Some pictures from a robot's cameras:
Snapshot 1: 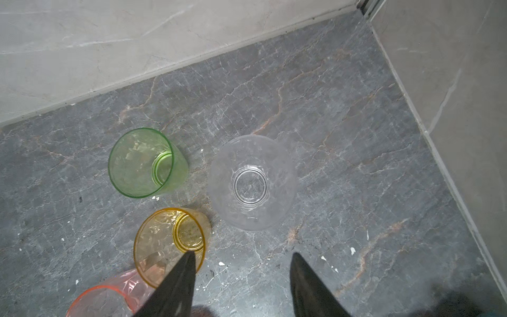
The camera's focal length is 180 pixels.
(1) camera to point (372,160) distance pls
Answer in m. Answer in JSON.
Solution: {"answer_m": 0.301}
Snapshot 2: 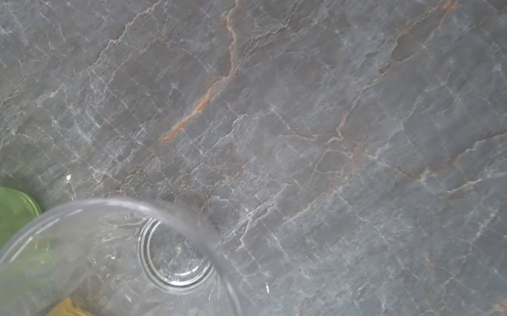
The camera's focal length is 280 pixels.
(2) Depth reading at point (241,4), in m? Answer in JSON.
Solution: {"answer_m": 0.230}
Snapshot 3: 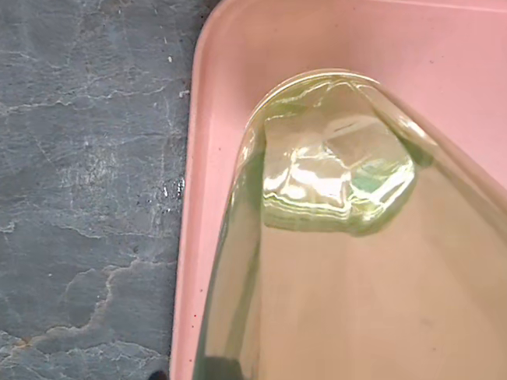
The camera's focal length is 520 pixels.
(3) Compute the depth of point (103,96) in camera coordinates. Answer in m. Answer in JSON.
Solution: {"answer_m": 0.207}
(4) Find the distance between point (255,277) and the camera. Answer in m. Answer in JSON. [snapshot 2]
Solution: {"answer_m": 0.214}
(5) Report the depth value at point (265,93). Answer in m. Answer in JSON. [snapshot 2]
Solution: {"answer_m": 0.226}
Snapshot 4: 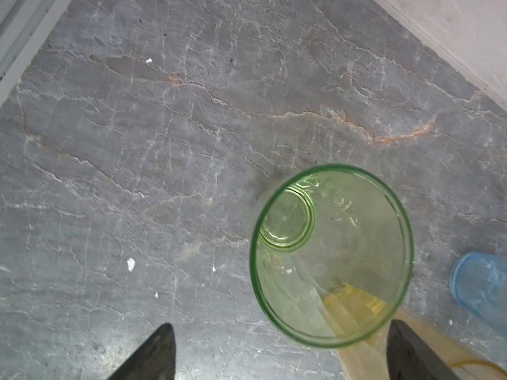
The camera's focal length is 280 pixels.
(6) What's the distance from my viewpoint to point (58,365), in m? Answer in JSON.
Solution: {"answer_m": 0.261}
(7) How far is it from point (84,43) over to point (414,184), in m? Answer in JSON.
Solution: {"answer_m": 0.336}
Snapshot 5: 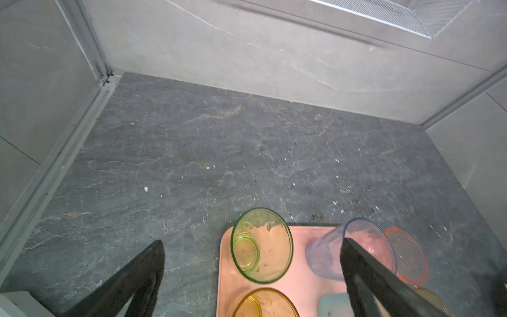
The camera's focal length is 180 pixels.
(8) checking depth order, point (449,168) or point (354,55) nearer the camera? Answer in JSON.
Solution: {"answer": "point (354,55)"}
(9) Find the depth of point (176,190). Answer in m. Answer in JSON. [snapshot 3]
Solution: {"answer_m": 0.231}
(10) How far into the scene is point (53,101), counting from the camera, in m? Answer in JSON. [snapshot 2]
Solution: {"answer_m": 0.209}
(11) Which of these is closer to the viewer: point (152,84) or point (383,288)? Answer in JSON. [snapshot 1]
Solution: {"answer": "point (383,288)"}
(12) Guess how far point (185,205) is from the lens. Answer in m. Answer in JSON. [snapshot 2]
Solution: {"answer_m": 0.213}
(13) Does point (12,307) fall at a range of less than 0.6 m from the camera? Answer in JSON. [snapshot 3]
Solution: {"answer": true}
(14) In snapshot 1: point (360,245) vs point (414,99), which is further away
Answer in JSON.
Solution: {"answer": "point (414,99)"}
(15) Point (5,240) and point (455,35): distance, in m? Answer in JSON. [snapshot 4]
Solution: {"answer_m": 0.458}
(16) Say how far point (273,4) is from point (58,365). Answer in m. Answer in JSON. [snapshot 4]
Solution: {"answer_m": 0.356}
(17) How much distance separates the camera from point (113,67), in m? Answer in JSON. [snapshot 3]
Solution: {"answer_m": 0.202}
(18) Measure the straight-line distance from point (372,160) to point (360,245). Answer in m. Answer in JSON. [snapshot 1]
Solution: {"answer_m": 0.131}
